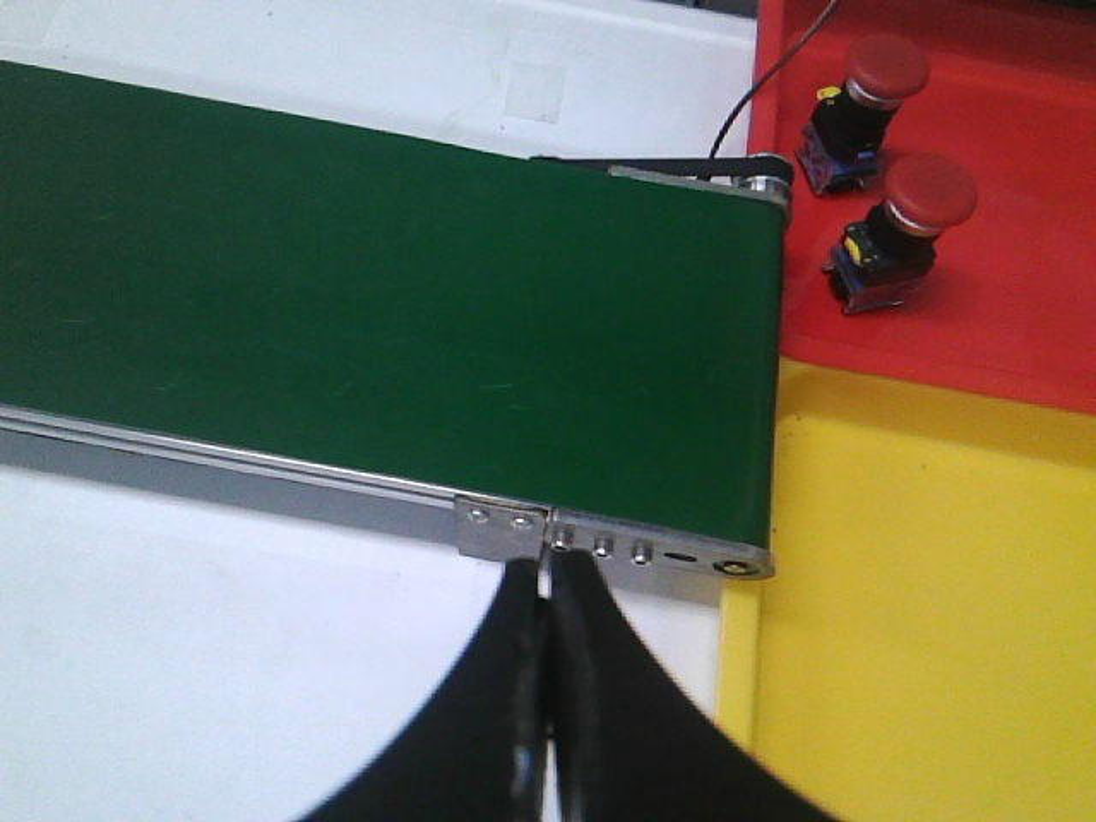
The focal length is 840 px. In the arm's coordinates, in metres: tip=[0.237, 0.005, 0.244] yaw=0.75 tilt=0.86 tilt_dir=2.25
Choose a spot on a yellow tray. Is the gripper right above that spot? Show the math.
Yellow tray: at (911, 663)
Spot straight below the gripper: (517, 770)
Error right in the image ≈ 0.160 m
Error up in the image ≈ 0.038 m
Image right, in the arm's axes = (cos(yaw), sin(yaw)) = (cos(0.75), sin(0.75)) = (0.732, 0.682)
Image up, in the arm's axes = (-sin(yaw), cos(yaw)) = (-0.682, 0.732)
Move = error right × image right + error up × image up = 0.160 × (0.732, 0.682) + 0.038 × (-0.682, 0.732) = (0.091, 0.137) m
Target = tip + move = (0.237, 0.005) + (0.091, 0.137) = (0.328, 0.142) m
Distance to move = √(0.091² + 0.137²) = 0.164 m
Lined up (within 0.02 m)? 0.164 ≥ 0.02, so no
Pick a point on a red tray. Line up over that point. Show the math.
Red tray: at (999, 324)
Spot straight below the gripper: (517, 770)
Error right in the image ≈ 0.237 m
Error up in the image ≈ 0.199 m
Image right, in the arm's axes = (cos(yaw), sin(yaw)) = (cos(0.75), sin(0.75)) = (0.732, 0.682)
Image up, in the arm's axes = (-sin(yaw), cos(yaw)) = (-0.682, 0.732)
Move = error right × image right + error up × image up = 0.237 × (0.732, 0.682) + 0.199 × (-0.682, 0.732) = (0.038, 0.307) m
Target = tip + move = (0.237, 0.005) + (0.038, 0.307) = (0.275, 0.312) m
Distance to move = √(0.038² + 0.307²) = 0.309 m
Lined up before moving (within 0.02 m)? 0.309 ≥ 0.02, so no
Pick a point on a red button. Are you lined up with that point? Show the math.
Red button: at (887, 67)
Spot straight below the gripper: (517, 770)
Error right in the image ≈ 0.165 m
Error up in the image ≈ 0.284 m
Image right, in the arm's axes = (cos(yaw), sin(yaw)) = (cos(0.75), sin(0.75)) = (0.732, 0.682)
Image up, in the arm's axes = (-sin(yaw), cos(yaw)) = (-0.682, 0.732)
Move = error right × image right + error up × image up = 0.165 × (0.732, 0.682) + 0.284 × (-0.682, 0.732) = (-0.073, 0.320) m
Target = tip + move = (0.237, 0.005) + (-0.073, 0.320) = (0.164, 0.325) m
Distance to move = √((-0.073)² + 0.320²) = 0.328 m
Lined up (within 0.02 m)? 0.328 ≥ 0.02, so no
